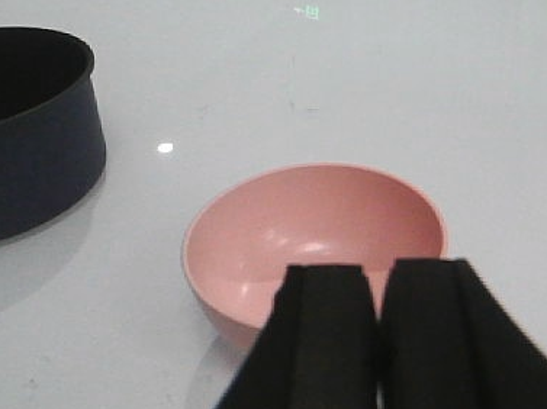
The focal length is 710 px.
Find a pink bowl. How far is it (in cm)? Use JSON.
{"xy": [309, 213], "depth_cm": 42.6}
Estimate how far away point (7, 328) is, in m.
0.394
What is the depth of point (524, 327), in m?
0.388
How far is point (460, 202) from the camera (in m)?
0.491
